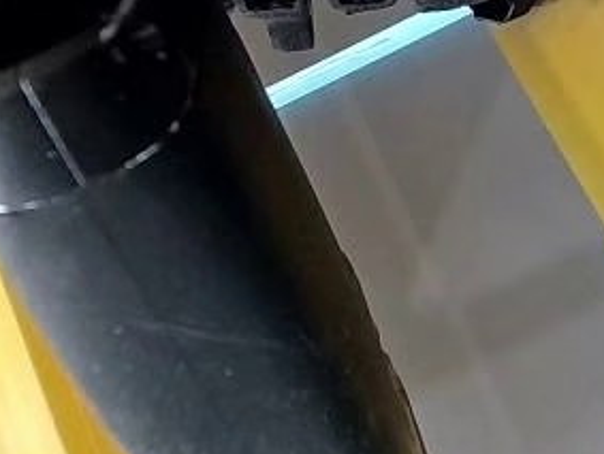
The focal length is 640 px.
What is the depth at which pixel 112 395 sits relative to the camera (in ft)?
0.219

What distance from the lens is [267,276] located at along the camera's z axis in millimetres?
62

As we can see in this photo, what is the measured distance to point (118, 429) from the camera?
7.0 cm

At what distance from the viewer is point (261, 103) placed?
0.210 ft

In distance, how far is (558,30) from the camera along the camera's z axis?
0.499m

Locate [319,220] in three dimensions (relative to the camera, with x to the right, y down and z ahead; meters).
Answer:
(0.002, -0.001, 0.069)

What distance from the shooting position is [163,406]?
0.218ft

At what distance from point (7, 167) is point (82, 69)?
0.036 feet

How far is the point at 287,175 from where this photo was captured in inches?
2.55

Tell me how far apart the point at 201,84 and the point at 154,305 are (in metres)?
0.021

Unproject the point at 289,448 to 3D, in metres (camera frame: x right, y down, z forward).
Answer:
(-0.001, 0.023, 0.071)

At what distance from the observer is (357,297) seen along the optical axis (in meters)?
0.074

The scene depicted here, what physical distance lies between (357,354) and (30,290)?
34 mm

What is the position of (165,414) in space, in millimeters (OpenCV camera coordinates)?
(-14, 19, 67)

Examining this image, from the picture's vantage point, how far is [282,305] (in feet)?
0.208
